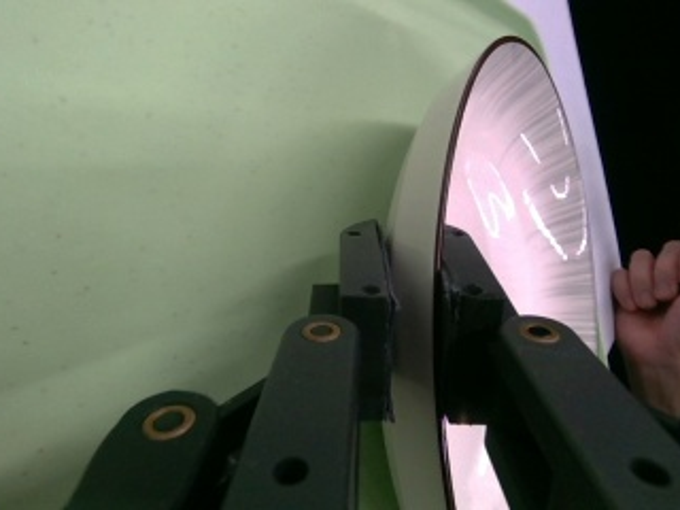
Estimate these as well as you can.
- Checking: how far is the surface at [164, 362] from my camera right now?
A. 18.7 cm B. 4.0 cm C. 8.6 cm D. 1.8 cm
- C. 8.6 cm
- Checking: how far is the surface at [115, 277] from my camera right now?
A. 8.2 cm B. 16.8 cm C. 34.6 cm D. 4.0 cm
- A. 8.2 cm
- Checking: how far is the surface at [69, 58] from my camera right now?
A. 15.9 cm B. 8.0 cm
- B. 8.0 cm
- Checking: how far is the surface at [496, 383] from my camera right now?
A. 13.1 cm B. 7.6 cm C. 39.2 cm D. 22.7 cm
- B. 7.6 cm
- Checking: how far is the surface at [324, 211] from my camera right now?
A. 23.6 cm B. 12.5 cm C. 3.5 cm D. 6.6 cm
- B. 12.5 cm
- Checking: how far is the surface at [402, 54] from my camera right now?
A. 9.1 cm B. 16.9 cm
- B. 16.9 cm
